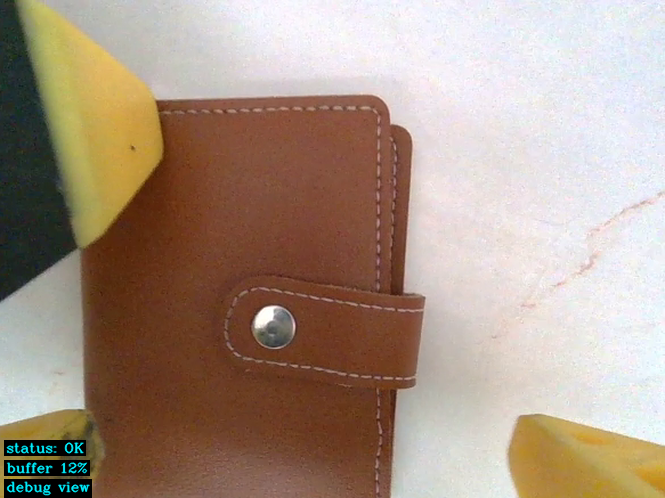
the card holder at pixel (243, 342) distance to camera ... 10.1 centimeters
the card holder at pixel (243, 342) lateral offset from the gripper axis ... left by 1.4 centimeters
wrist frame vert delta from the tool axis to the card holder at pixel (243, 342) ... up by 1.3 centimeters
